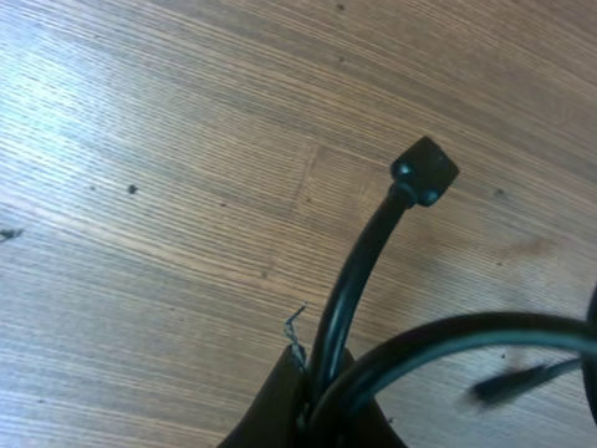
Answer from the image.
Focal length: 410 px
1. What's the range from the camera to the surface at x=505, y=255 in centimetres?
About 26.8 cm
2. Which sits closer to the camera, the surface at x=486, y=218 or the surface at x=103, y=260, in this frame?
The surface at x=103, y=260
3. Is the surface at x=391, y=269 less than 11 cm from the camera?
No
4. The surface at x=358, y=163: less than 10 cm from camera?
No
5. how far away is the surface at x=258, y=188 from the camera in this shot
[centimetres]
About 24.2 cm
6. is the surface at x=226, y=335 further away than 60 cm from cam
No
